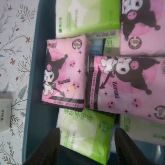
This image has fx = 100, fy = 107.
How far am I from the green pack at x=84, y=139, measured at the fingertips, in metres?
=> 0.037 m from the fingertips.
